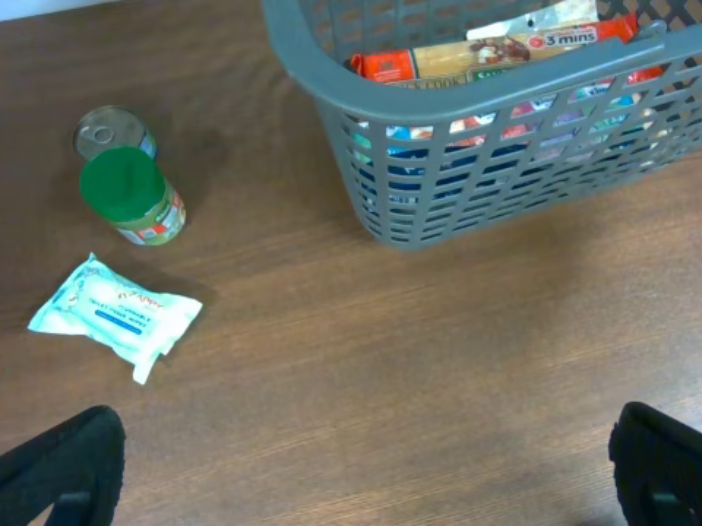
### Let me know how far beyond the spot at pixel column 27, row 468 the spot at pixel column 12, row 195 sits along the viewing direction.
0.457m.

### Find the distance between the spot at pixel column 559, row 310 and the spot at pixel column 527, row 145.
0.213m.

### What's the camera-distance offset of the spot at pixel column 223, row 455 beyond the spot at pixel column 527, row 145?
0.118m.

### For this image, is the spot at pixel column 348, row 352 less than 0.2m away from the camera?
No.

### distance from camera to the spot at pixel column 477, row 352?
0.439m.

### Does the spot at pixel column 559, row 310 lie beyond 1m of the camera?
No.

